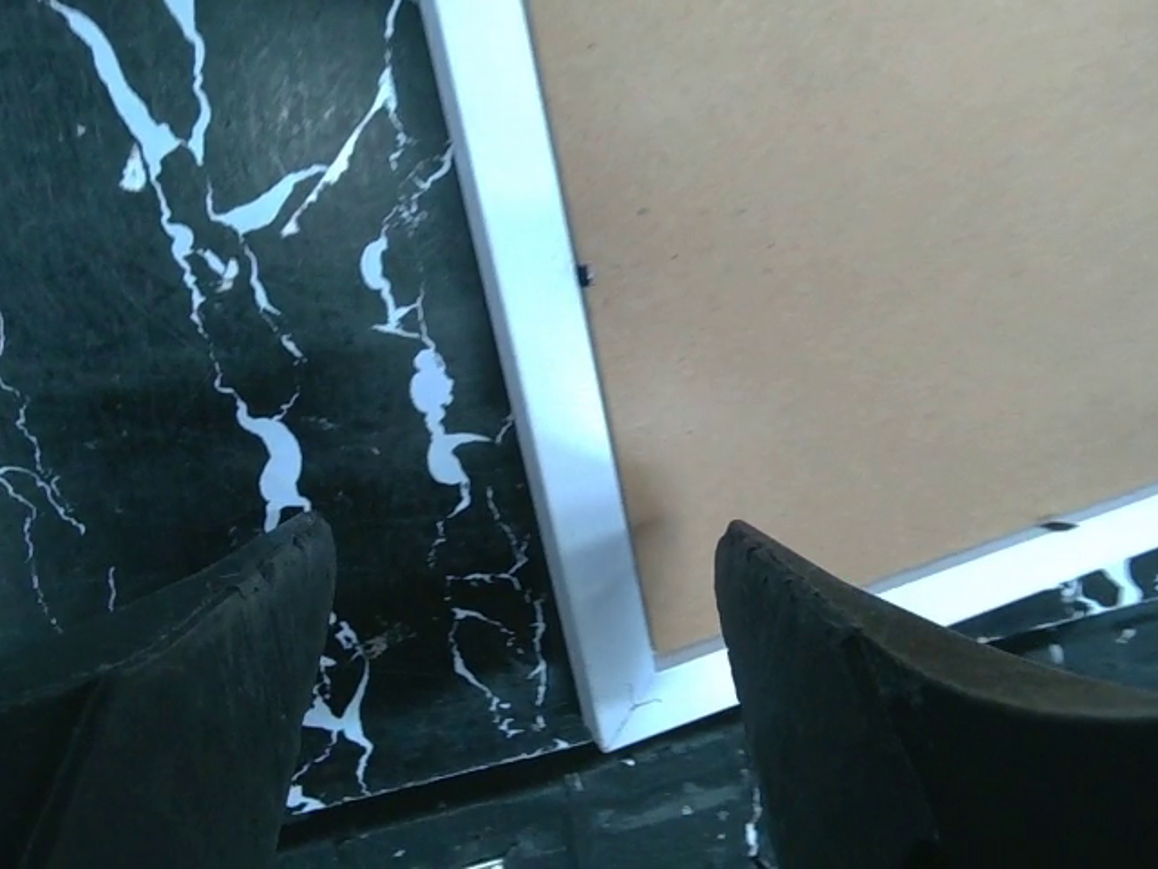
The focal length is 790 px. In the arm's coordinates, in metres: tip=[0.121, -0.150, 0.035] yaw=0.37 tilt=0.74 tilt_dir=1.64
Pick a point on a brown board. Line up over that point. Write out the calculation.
Brown board: pixel (945, 212)
Where the gripper would land: (496, 507)
Offset right in the image ≈ 0.101 m
Offset up in the image ≈ 0.065 m
Image right, in the arm's axes = (cos(yaw), sin(yaw)) = (cos(0.37), sin(0.37)) = (0.932, 0.362)
Image up, in the arm's axes = (-sin(yaw), cos(yaw)) = (-0.362, 0.932)
Move = offset right × image right + offset up × image up = 0.101 × (0.932, 0.362) + 0.065 × (-0.362, 0.932) = (0.071, 0.097) m
Goal = tip + move = (0.121, -0.150) + (0.071, 0.097) = (0.192, -0.053) m
Distance to move = √(0.071² + 0.097²) = 0.120 m
Lined up already (within 0.02 m)? 0.120 ≥ 0.02, so no
